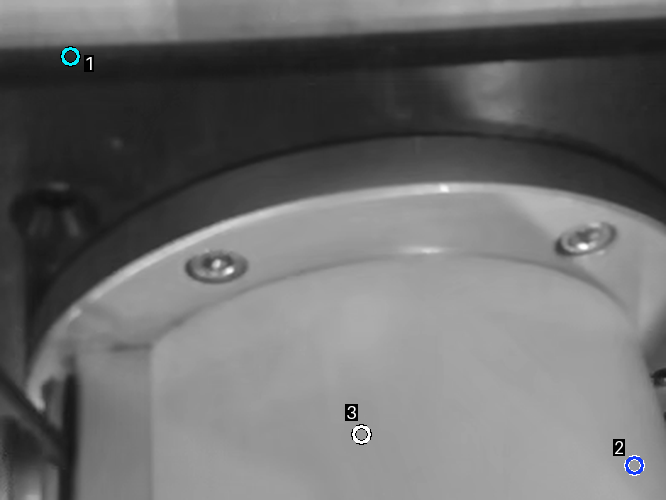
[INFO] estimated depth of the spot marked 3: 5.8 in.
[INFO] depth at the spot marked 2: 5.9 in.
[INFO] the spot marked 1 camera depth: 5.1 in.
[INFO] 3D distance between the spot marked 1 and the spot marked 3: 2.6 in.
